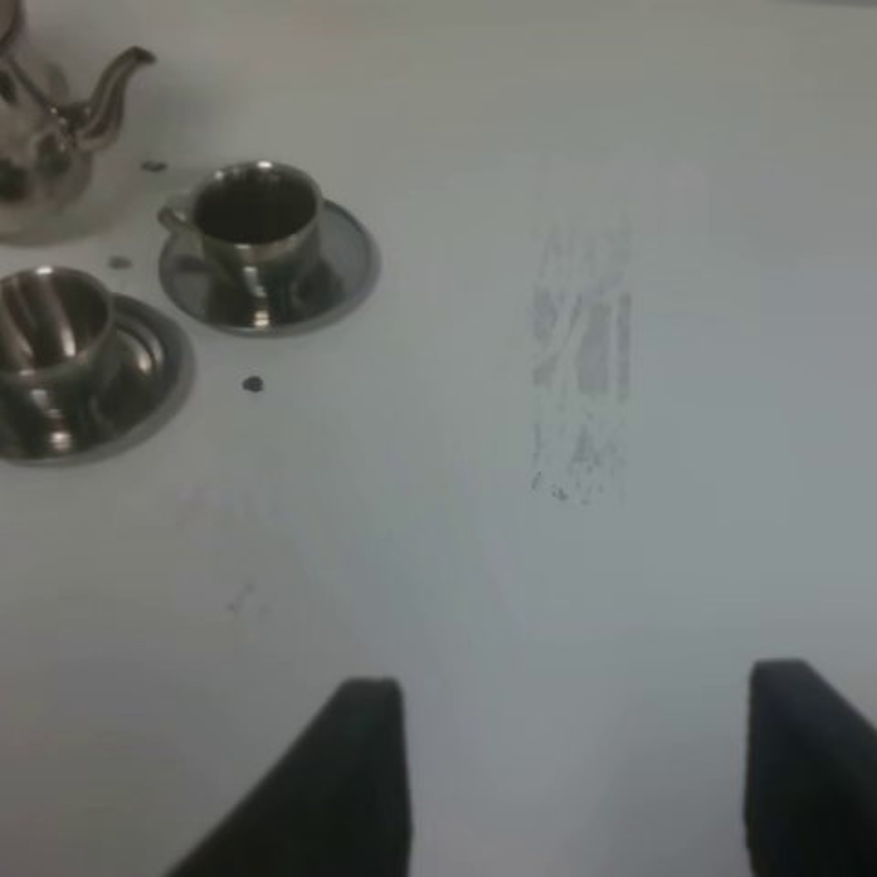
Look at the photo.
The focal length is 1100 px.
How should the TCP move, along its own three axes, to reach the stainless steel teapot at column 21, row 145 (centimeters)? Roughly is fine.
Left by 21 cm; up by 1 cm; forward by 38 cm
